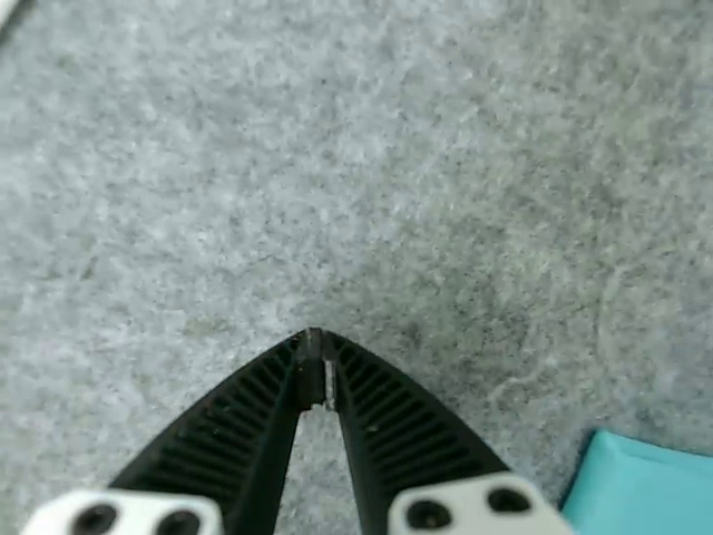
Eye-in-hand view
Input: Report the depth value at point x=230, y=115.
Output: Approximately 12.4 centimeters
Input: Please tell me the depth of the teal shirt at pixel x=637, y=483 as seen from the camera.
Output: Approximately 13.8 centimeters
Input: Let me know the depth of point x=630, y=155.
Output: Approximately 12.6 centimeters
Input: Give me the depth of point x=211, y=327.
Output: Approximately 13.7 centimeters
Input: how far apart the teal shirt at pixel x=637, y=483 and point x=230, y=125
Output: Approximately 14.3 centimeters
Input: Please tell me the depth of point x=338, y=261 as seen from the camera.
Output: Approximately 13.3 centimeters
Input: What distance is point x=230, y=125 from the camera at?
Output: Approximately 12.5 centimeters
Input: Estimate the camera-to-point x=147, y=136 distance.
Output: Approximately 12.6 centimeters
